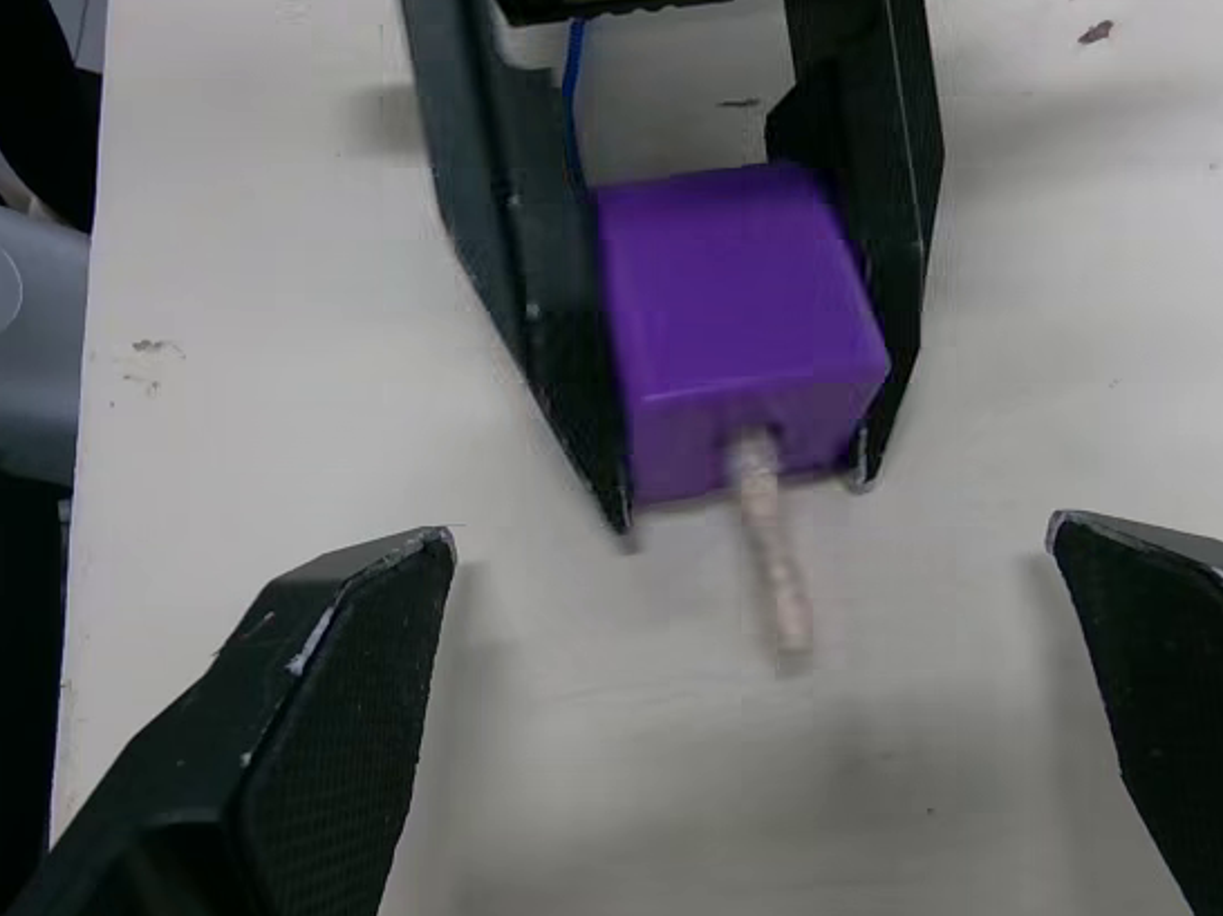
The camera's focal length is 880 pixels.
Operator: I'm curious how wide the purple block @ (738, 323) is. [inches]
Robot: Probably around 1.1 inches.
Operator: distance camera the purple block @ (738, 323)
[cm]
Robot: Depth: 9.7 centimeters.
